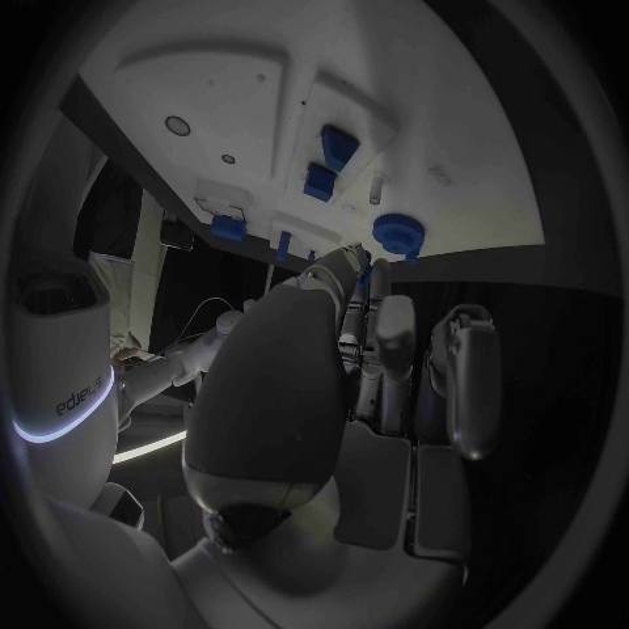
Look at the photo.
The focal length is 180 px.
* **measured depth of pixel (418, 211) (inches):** 6
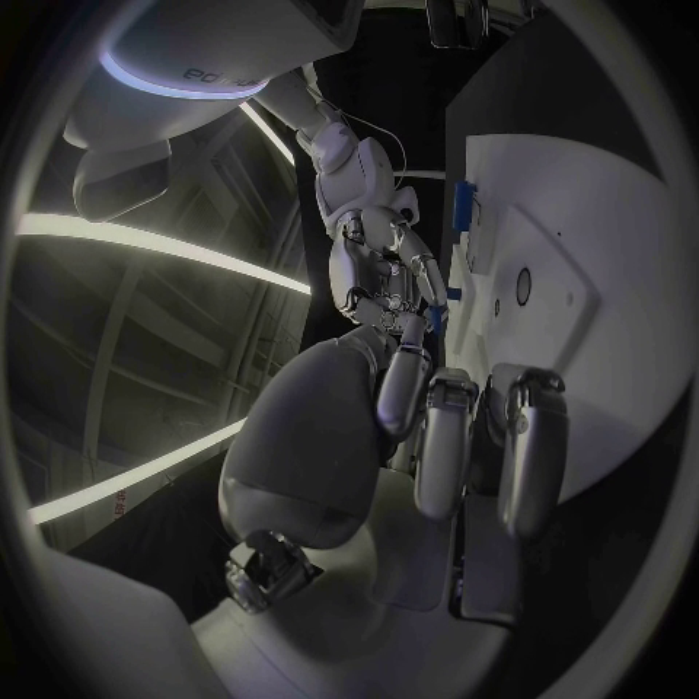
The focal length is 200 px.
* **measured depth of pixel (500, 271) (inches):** 5
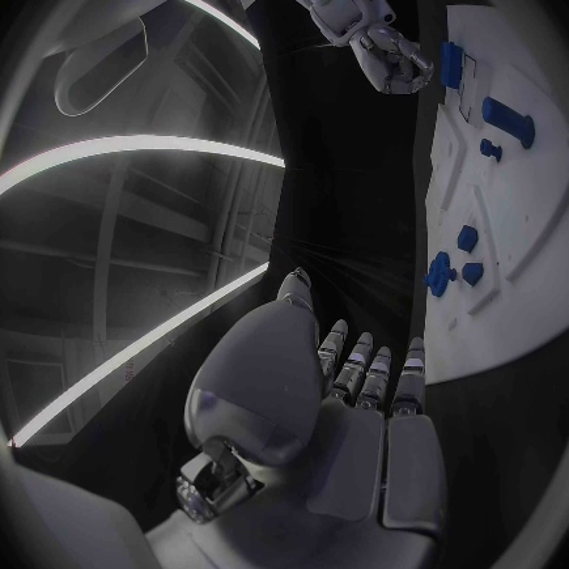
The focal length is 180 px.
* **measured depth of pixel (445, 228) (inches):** 8
